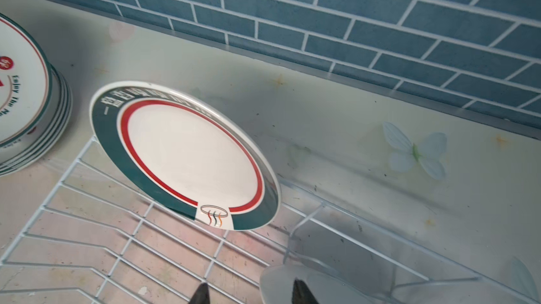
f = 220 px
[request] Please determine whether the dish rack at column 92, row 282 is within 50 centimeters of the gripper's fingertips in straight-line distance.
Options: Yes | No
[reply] Yes
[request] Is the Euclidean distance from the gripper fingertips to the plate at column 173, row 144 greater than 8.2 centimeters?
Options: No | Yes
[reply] Yes
